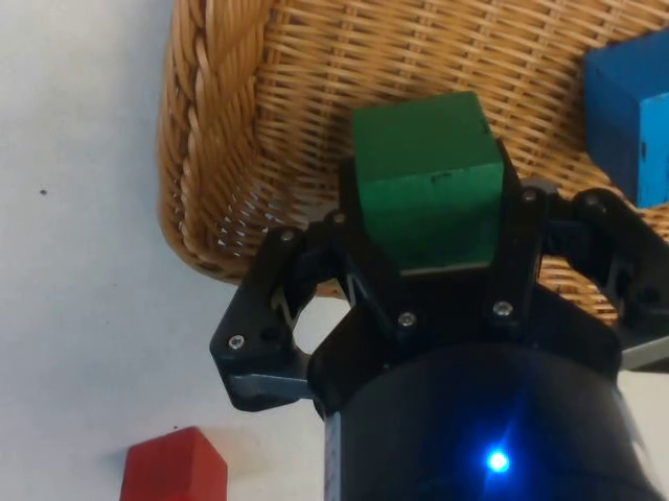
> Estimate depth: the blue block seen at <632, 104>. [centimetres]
23.6
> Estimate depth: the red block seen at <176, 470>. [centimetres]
39.4
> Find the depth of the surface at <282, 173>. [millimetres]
290
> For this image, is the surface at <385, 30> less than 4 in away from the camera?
no
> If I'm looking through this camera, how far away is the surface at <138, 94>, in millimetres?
277
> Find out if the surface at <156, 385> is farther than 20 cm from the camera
yes
